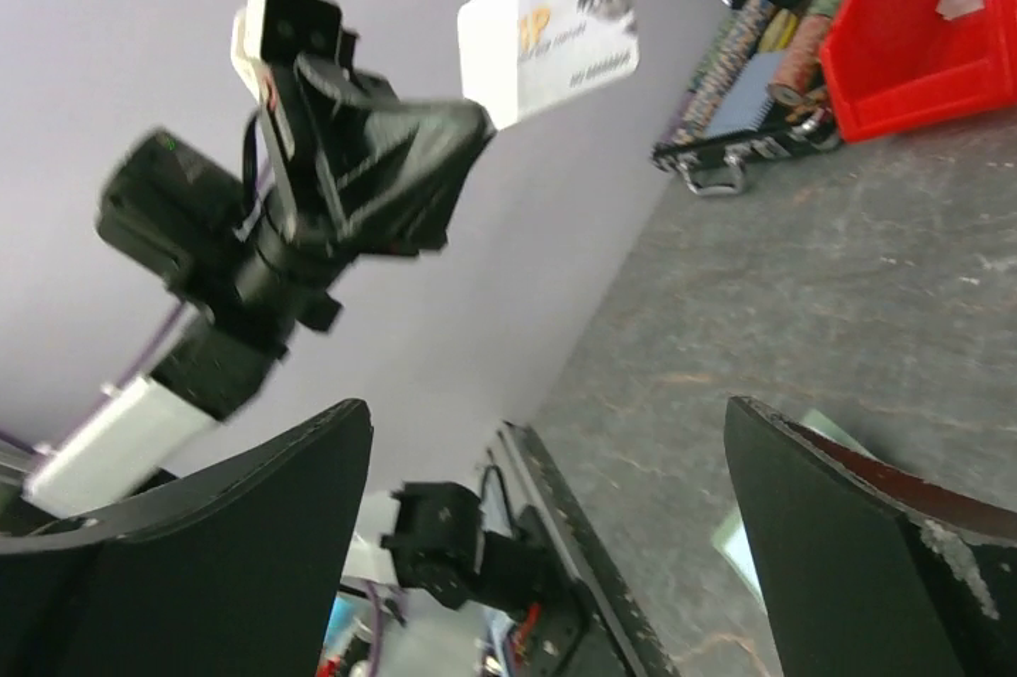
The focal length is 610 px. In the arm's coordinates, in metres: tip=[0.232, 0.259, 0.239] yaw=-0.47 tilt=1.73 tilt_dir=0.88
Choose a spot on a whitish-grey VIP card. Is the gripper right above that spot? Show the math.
Whitish-grey VIP card: at (548, 47)
Spot straight below the gripper: right of the image
Gap right in the image ≈ 0.049 m, after correcting for the viewing angle (in raw pixels, the point is left of the landing spot)
Gap up in the image ≈ 0.126 m
Image right, in the arm's axes = (cos(yaw), sin(yaw)) = (cos(-0.47), sin(-0.47)) = (0.892, -0.453)
Image up, in the arm's axes = (-sin(yaw), cos(yaw)) = (0.453, 0.892)
Move = gap right * image right + gap up * image up = 0.049 * (0.892, -0.453) + 0.126 * (0.453, 0.892) = (0.101, 0.090) m
Goal = tip + move = (0.232, 0.259) + (0.101, 0.090) = (0.333, 0.349) m
Distance to move = sqrt(0.101^2 + 0.090^2) = 0.135 m
Lined up (within 0.02 m)? 0.135 >= 0.02, so no
